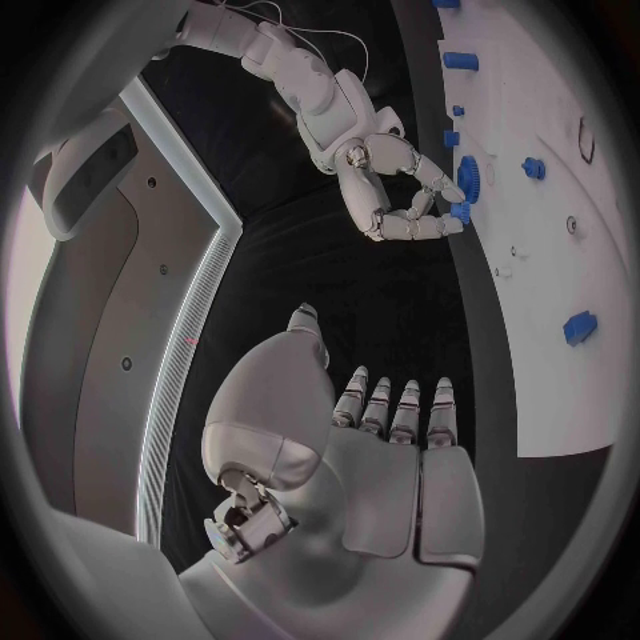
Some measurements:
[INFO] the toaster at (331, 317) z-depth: not found
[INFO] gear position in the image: (467, 175)
